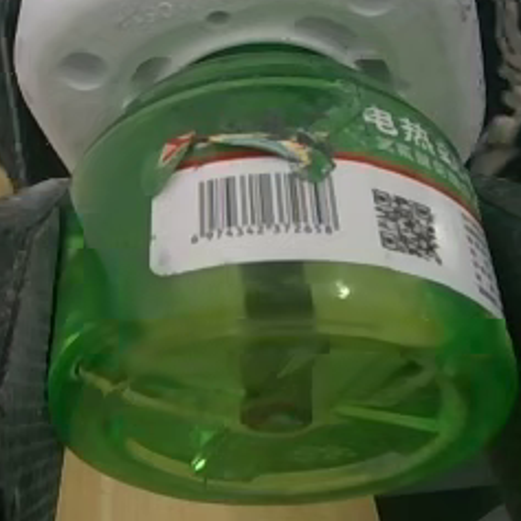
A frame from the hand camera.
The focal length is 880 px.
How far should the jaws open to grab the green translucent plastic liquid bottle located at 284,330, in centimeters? Approximately 4 cm.
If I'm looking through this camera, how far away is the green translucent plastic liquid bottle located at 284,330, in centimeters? Roughly 6 cm from the viewpoint.
